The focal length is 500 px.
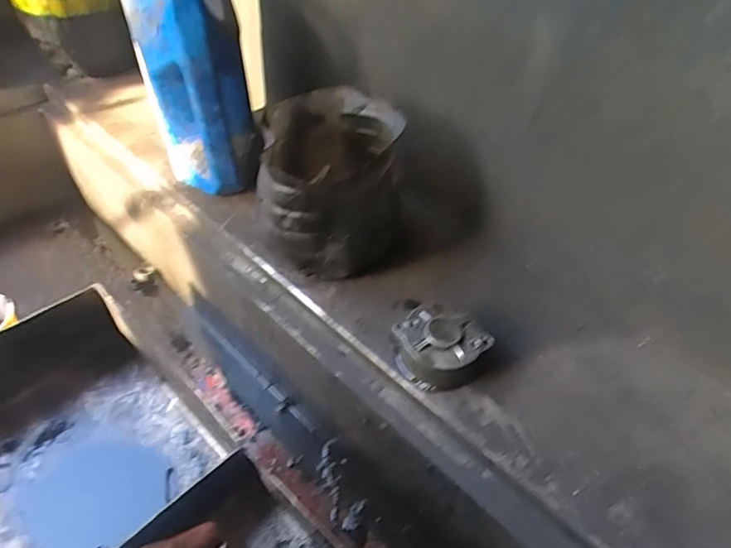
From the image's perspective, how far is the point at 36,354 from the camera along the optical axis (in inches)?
26.16

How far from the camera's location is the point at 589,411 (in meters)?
0.487

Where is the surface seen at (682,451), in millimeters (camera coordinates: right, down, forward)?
(290, 162, 459)

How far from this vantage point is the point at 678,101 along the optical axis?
422 mm

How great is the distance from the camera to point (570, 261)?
553 mm

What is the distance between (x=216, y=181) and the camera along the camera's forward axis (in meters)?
0.662

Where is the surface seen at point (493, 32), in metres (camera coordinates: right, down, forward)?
(0.132, -0.249, 0.517)

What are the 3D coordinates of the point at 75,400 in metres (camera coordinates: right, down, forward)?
(-0.395, 0.172, 0.685)

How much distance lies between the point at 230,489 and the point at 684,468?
43.6 cm

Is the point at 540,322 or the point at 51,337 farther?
the point at 51,337

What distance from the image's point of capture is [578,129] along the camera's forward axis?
1.633 ft

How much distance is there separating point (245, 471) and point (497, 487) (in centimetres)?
25.6

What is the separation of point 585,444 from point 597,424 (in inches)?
1.07

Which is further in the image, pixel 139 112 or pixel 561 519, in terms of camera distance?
pixel 139 112

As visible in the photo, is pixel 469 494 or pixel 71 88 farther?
pixel 71 88

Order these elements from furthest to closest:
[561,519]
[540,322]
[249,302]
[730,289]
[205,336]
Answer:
[205,336], [249,302], [540,322], [730,289], [561,519]

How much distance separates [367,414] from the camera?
532mm

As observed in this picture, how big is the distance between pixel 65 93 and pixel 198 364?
0.584 meters

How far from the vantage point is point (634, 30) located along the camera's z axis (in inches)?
16.48

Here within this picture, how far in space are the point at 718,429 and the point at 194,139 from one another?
667mm

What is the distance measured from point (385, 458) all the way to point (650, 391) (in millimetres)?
292

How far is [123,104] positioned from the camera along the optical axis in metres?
0.867

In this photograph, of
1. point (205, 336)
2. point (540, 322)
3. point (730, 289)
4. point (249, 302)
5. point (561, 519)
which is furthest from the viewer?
point (205, 336)
